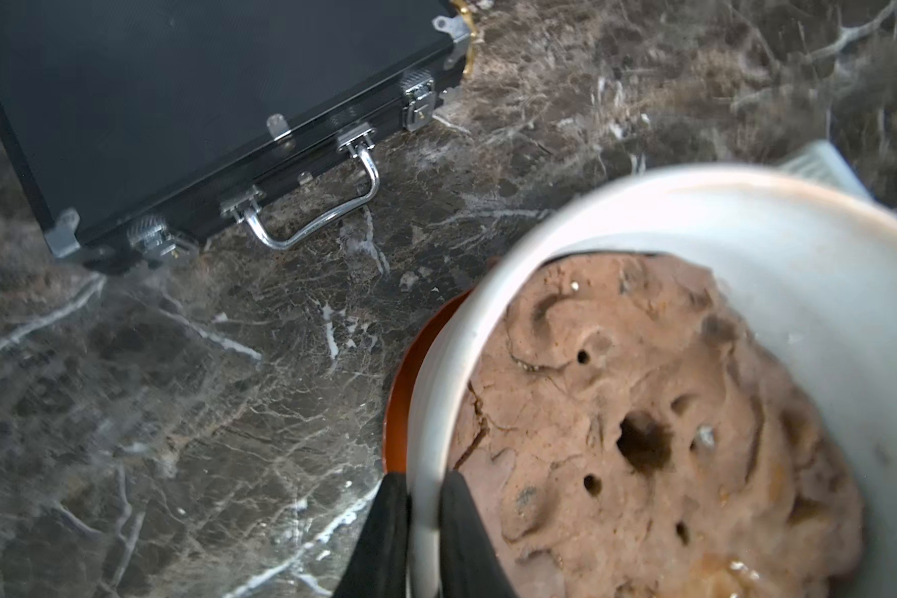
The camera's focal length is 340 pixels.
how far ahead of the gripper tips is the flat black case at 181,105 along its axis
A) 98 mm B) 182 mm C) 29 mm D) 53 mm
B) 182 mm
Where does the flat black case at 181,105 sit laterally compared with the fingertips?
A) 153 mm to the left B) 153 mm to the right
A) 153 mm to the left
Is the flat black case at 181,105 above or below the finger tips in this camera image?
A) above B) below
A) above
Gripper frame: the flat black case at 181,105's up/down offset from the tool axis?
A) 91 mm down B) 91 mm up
B) 91 mm up
